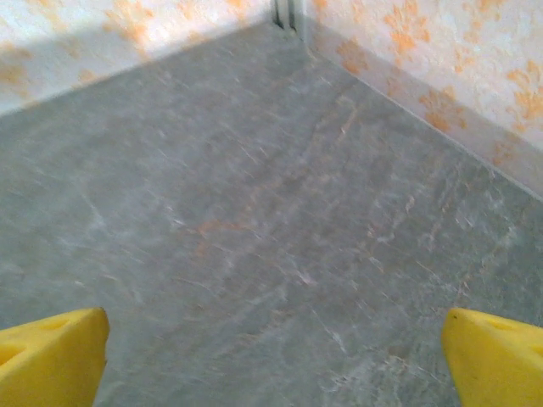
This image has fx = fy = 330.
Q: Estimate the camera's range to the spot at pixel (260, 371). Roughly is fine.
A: Roughly 18 cm from the viewpoint.
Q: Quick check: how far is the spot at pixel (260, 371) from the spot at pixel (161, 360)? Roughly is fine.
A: I get 6 cm.
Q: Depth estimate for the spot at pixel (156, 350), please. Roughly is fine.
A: About 19 cm from the camera.
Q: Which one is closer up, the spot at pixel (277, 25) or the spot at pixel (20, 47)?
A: The nearer one is the spot at pixel (20, 47).
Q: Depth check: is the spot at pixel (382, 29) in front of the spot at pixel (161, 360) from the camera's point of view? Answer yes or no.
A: No
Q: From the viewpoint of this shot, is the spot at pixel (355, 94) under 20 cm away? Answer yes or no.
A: No
